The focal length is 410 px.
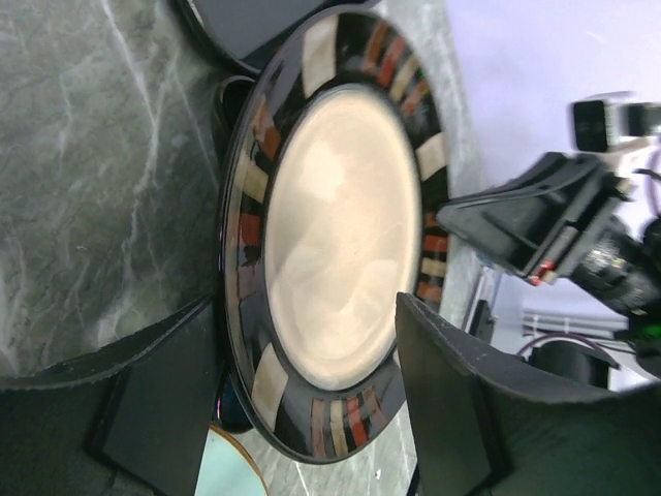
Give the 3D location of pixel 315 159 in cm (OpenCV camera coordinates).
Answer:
(-0.6, -4.3, 19.0)

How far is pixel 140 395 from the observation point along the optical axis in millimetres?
79

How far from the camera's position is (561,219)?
0.943 feet

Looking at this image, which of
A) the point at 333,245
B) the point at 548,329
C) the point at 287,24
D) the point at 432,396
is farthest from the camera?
the point at 548,329

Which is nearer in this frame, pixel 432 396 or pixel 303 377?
pixel 432 396

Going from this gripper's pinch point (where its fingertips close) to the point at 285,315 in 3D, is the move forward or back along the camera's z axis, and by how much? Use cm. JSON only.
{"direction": "forward", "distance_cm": 3.6}

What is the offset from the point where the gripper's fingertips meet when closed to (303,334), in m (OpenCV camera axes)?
(-0.007, 0.024, 0.051)

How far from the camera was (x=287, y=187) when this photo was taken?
0.571 feet

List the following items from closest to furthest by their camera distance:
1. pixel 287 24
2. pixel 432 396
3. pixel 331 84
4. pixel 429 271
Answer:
pixel 432 396 < pixel 331 84 < pixel 287 24 < pixel 429 271

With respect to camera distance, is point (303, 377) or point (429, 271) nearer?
point (303, 377)

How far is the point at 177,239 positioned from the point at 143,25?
9.4 cm

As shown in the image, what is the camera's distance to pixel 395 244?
0.26m

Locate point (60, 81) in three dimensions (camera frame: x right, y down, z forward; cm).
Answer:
(-10.0, -6.3, 14.9)

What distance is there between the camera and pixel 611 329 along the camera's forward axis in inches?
29.28

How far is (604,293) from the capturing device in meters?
0.32

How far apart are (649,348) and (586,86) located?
33.3 cm

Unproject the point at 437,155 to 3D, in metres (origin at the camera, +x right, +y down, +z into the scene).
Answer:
(0.075, -0.066, 0.279)

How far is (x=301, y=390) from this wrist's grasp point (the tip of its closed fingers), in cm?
6.7

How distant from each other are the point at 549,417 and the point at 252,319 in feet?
0.40

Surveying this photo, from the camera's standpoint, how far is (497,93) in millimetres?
545

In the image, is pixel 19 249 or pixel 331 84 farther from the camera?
pixel 331 84

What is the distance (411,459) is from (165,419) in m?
0.38

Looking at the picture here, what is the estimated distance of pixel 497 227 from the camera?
0.982ft

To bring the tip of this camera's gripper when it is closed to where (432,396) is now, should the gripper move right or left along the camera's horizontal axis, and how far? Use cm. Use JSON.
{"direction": "right", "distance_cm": 3.0}

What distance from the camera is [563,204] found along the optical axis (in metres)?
0.29

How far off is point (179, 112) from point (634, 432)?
0.20 m

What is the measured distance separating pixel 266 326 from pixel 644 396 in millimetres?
145
